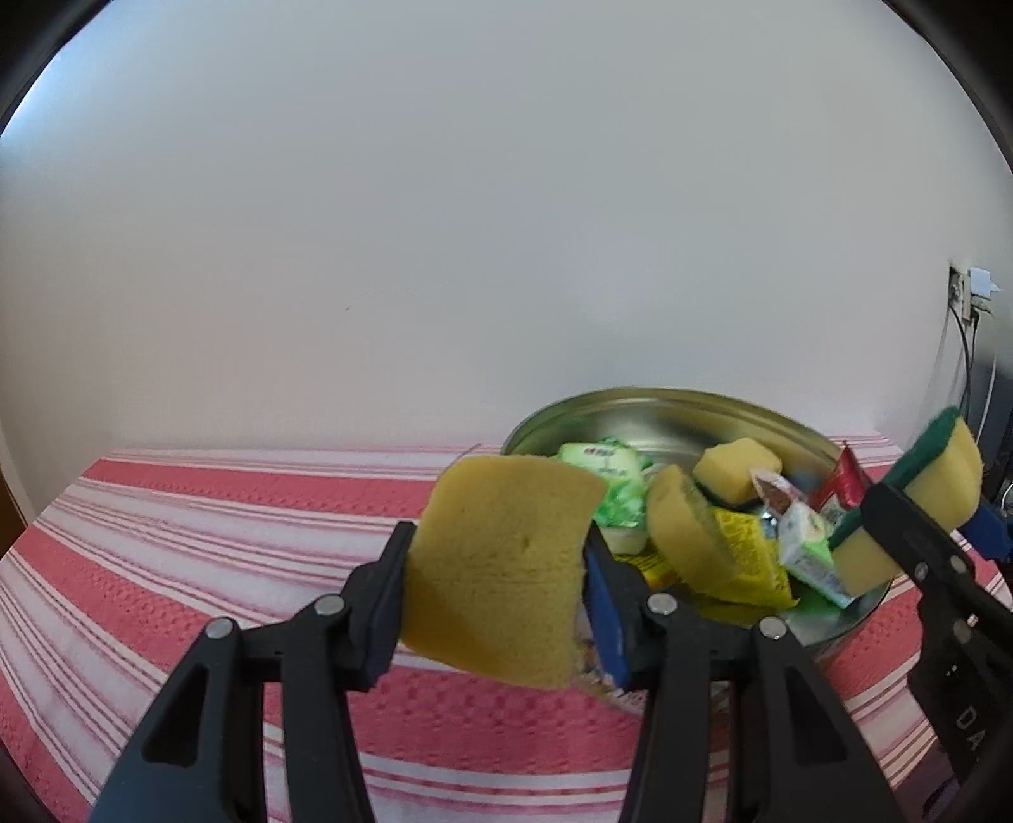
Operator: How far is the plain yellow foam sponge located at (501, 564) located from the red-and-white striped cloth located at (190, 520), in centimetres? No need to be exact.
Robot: 31
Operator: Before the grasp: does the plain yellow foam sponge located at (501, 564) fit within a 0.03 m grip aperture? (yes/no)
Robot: No
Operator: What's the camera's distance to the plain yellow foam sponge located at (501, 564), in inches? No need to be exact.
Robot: 4
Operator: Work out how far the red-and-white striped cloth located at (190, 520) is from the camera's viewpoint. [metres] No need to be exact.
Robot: 0.25
